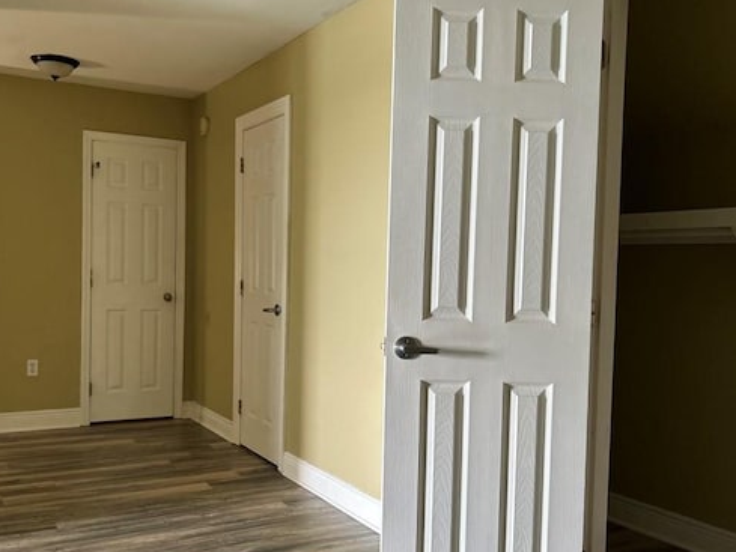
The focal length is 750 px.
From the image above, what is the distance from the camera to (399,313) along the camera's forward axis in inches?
89.6

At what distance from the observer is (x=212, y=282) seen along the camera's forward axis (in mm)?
5337

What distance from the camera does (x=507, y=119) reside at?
2.26m

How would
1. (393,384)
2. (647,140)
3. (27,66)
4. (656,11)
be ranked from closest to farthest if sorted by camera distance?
(393,384), (656,11), (647,140), (27,66)

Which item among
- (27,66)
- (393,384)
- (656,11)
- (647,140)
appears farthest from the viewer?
(27,66)

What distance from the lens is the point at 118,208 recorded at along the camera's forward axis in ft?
17.7

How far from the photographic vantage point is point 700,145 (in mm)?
3405

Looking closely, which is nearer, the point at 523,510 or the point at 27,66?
the point at 523,510

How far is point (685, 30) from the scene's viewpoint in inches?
114

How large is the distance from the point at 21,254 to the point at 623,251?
12.7ft

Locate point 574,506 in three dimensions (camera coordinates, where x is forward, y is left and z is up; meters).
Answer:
(2.29, -0.62, -0.70)

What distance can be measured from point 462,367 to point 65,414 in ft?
12.8

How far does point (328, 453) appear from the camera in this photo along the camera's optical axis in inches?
149

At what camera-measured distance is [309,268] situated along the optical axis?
158 inches

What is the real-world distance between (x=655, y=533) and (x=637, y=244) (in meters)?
1.31

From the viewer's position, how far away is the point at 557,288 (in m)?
2.28

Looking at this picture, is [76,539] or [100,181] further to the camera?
[100,181]

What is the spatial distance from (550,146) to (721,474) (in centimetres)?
181

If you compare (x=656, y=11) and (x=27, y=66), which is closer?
(x=656, y=11)

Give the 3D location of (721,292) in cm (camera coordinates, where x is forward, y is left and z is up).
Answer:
(326, -150, -7)

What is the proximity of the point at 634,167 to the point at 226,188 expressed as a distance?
8.66 feet

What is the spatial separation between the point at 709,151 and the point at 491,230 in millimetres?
1610

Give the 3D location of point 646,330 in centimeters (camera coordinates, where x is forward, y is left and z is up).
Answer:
(358, -130, -26)
